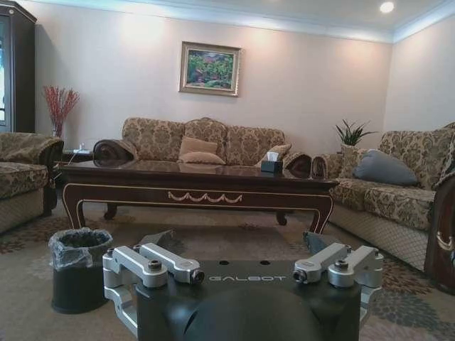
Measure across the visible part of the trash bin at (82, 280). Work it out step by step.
Physical size ≈ 34.8 cm
Edges: (79, 229), (84, 312)
Apparent size = √((84 - 79)² + (312 - 229)²) = 83 px
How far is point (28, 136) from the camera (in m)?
2.166
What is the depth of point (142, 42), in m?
3.618
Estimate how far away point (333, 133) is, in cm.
401.8
